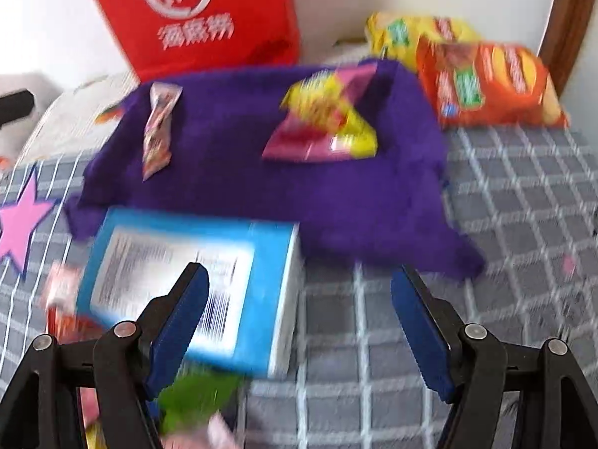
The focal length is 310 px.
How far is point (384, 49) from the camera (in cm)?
33.4
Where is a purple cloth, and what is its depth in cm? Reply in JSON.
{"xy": [244, 158], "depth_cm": 30.0}
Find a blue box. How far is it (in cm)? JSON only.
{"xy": [248, 290], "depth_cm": 16.8}
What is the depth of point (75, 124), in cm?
39.7
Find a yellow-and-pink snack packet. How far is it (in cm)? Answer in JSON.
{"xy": [325, 118], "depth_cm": 26.5}
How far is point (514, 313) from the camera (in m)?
0.18
